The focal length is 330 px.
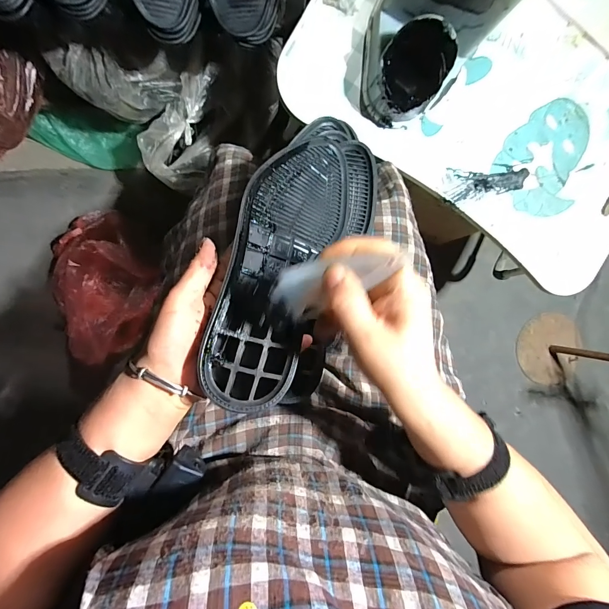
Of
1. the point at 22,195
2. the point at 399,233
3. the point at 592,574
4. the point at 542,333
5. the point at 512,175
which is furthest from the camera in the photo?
the point at 542,333

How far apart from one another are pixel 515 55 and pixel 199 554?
687 mm

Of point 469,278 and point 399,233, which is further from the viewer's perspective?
point 469,278

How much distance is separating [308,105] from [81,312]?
60.5 cm

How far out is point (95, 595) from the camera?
0.176 m

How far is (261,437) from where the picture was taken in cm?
32.6

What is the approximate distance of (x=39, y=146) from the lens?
740 mm

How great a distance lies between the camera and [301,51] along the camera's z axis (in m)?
0.442

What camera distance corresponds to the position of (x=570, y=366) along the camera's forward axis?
922mm

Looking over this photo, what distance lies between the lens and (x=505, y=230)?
1.654 feet

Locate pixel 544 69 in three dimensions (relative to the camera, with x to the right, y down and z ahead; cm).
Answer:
(35.5, -34.7, 48.7)

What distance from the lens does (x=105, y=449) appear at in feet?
0.796

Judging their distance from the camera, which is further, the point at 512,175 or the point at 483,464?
the point at 512,175

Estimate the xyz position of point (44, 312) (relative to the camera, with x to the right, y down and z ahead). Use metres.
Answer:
(-0.609, 0.018, 0.770)

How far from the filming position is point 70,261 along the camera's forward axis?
689 mm

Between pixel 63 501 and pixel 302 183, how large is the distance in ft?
1.076

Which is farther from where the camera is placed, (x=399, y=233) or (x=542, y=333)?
(x=542, y=333)

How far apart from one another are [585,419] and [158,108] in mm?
1339

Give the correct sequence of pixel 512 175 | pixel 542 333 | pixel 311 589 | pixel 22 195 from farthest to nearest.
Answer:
pixel 542 333
pixel 22 195
pixel 512 175
pixel 311 589

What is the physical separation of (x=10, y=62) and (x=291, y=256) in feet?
2.241

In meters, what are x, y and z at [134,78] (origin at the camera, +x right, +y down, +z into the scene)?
(-0.294, -0.389, 0.567)

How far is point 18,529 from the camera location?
0.223 metres

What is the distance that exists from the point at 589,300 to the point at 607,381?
0.258m
